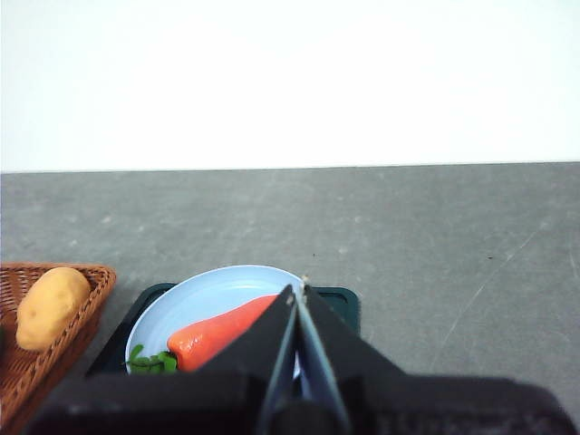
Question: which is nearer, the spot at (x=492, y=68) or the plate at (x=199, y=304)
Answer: the plate at (x=199, y=304)

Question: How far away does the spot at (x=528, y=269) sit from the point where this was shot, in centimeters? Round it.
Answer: 49cm

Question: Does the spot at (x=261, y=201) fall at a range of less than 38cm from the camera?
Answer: no

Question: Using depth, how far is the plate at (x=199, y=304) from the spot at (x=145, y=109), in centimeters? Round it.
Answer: 48cm

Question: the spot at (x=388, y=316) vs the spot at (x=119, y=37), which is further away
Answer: the spot at (x=119, y=37)

